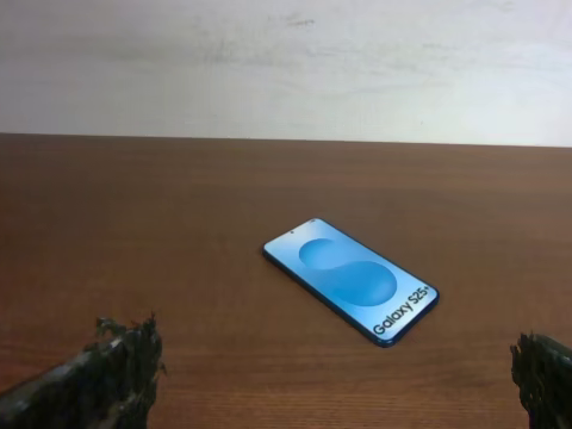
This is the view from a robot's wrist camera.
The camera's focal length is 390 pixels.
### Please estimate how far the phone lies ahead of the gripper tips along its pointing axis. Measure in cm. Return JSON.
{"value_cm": 19.3}

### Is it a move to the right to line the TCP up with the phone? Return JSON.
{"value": true}

